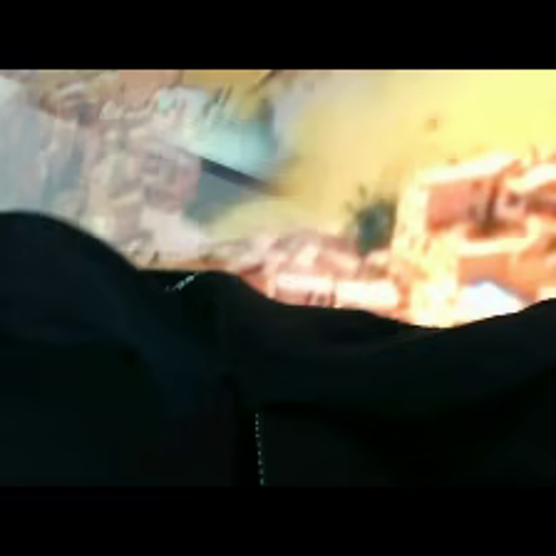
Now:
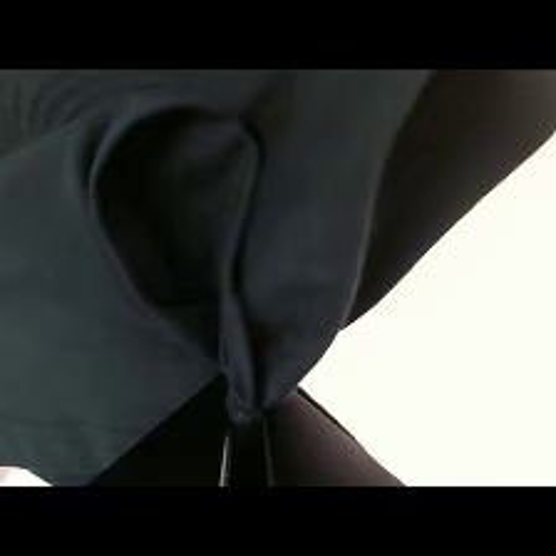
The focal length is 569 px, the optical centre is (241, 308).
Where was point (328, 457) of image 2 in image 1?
on the gripper
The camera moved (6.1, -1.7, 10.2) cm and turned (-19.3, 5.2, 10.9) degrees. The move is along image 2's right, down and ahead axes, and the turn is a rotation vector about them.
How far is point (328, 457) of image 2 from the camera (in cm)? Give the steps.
Same point in image 1: it moves with the camera, so can't triangulate
Estimated depth ~ 15.2 cm
